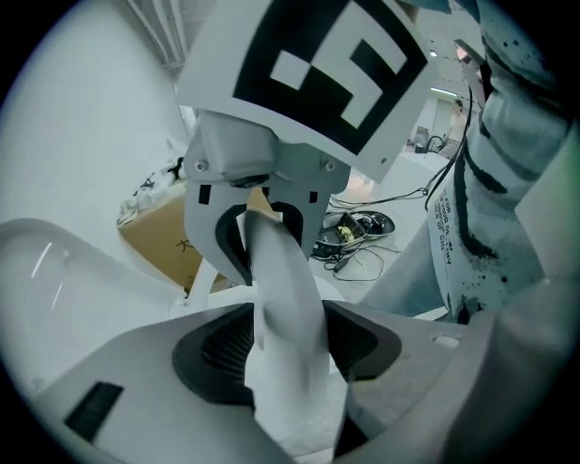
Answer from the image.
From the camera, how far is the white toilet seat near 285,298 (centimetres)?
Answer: 8.6 centimetres
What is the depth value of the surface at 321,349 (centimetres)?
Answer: 6.9 centimetres
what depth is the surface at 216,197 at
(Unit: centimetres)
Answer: 9.7 centimetres
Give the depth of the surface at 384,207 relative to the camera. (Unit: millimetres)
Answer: 1281 millimetres
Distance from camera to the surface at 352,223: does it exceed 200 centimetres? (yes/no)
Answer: no
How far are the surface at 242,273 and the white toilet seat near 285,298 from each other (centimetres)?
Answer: 6.7 centimetres
